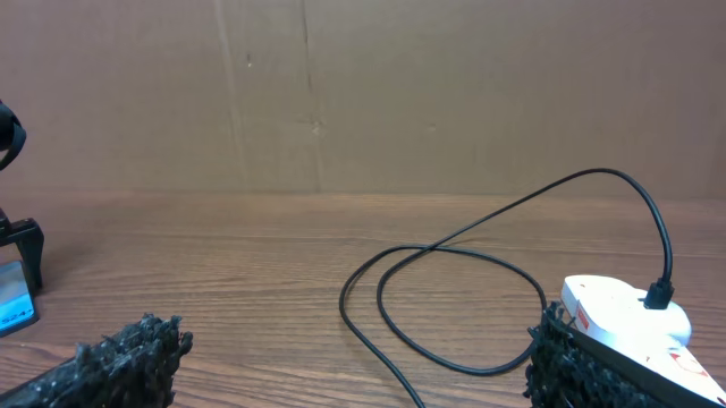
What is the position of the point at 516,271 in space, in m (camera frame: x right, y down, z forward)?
(0.181, 0.079, 0.422)

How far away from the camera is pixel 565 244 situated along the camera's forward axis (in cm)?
47.0

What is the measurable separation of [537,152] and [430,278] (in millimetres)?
304

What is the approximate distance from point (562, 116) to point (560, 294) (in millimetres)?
298

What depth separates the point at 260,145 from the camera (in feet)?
2.124

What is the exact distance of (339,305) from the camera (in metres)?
0.381

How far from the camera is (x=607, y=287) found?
1.039 feet

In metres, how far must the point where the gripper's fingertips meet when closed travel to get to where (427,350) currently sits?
0.254

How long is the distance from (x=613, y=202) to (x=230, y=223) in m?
0.595

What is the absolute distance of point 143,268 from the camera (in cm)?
46.9

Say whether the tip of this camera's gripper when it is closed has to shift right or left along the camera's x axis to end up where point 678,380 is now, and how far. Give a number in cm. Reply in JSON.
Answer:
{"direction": "right", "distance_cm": 18.9}

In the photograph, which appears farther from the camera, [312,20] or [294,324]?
[312,20]

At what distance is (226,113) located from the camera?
0.633 meters

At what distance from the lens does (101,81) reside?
0.642m

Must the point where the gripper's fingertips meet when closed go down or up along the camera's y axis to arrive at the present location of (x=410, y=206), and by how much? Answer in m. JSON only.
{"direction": "up", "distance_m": 0.028}

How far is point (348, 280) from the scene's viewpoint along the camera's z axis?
419 mm

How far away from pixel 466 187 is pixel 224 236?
395mm

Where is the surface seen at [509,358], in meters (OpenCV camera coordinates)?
(0.129, 0.134, 0.313)

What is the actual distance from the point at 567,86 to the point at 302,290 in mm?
472

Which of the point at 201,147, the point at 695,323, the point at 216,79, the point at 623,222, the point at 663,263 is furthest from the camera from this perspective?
the point at 201,147

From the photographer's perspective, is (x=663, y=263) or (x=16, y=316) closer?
(x=16, y=316)

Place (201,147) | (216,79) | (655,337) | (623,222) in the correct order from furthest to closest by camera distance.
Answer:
(201,147) → (216,79) → (623,222) → (655,337)

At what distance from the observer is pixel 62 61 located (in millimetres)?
638

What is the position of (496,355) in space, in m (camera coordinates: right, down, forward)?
(0.118, 0.133, 0.317)

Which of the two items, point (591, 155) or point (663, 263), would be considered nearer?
point (663, 263)

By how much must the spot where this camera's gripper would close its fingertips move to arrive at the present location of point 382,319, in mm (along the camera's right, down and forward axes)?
(23, 81, 270)

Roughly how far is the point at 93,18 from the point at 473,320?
2.398 ft
